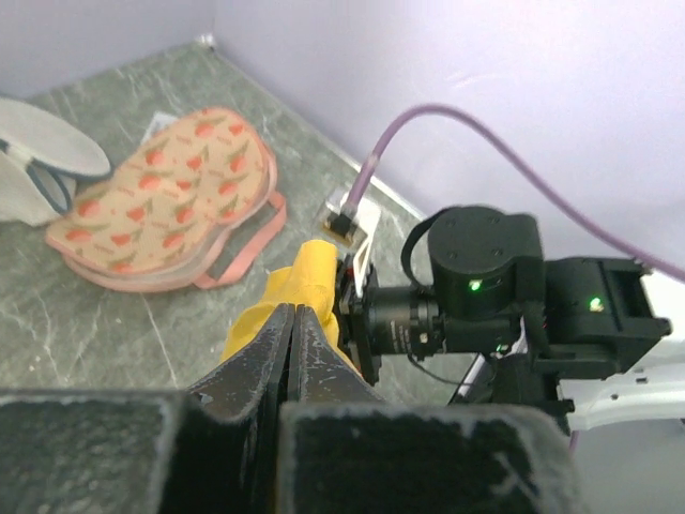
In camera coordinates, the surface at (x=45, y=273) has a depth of 0.500 m.
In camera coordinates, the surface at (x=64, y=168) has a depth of 0.497 m.
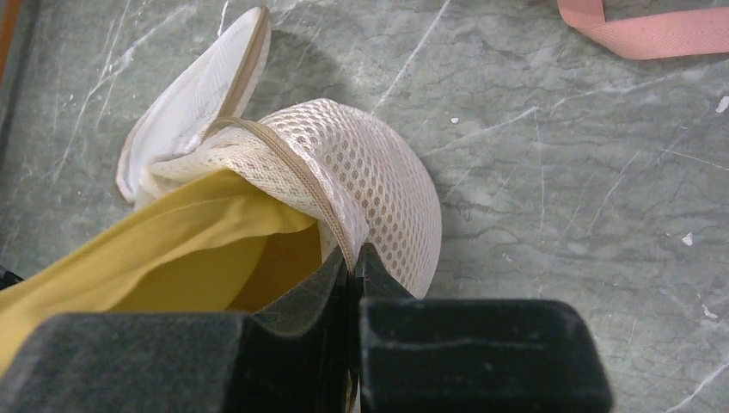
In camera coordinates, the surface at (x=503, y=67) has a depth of 0.219 m.
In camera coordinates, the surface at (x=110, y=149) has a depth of 0.361 m.
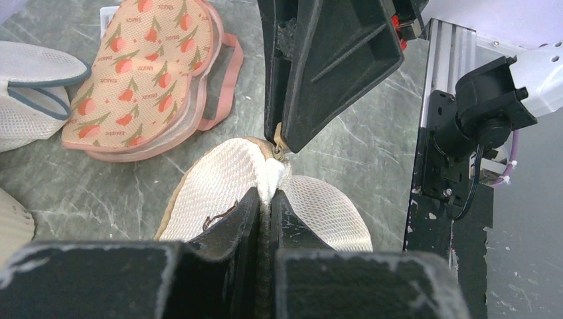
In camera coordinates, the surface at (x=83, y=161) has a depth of 0.390 m.
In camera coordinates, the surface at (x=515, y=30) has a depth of 0.560 m.
